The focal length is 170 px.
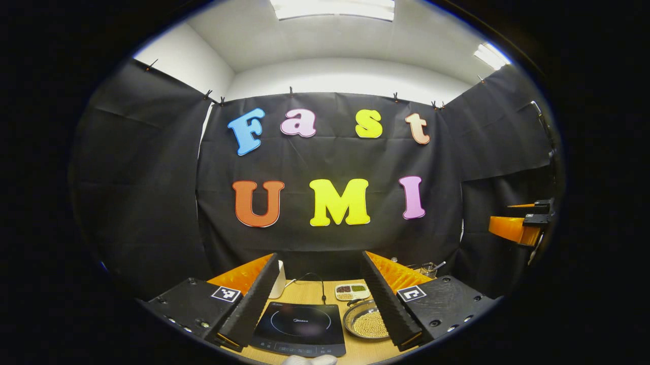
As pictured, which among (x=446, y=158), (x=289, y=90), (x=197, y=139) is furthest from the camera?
(x=289, y=90)

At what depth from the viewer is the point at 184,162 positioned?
0.698m

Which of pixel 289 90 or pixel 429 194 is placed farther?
pixel 289 90

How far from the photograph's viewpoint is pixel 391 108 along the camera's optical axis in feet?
3.236

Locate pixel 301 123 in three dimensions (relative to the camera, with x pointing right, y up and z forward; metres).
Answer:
(-0.135, 0.438, 0.954)

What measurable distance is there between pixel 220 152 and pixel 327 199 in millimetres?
766

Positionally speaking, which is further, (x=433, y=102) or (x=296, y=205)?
(x=433, y=102)

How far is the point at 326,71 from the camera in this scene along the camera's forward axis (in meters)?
1.240

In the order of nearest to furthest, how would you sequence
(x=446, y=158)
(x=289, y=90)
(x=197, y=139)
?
(x=197, y=139) < (x=446, y=158) < (x=289, y=90)

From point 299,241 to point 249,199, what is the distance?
1.273 ft

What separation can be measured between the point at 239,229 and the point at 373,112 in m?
1.199

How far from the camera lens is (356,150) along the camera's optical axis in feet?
3.102

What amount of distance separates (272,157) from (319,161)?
280 mm

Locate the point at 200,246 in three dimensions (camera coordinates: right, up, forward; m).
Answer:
(-0.745, -0.423, 0.710)

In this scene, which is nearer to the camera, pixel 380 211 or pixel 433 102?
pixel 380 211

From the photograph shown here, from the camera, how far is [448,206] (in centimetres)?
83.2

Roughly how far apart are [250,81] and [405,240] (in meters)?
2.138

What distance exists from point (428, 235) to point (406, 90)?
1329 mm

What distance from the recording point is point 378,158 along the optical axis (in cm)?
94.8

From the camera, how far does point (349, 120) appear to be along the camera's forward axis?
0.968 m

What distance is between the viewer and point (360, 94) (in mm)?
994

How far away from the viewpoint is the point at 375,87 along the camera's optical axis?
1179 mm

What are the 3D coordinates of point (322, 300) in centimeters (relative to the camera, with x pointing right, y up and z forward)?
(-0.5, -58.0, 54.2)
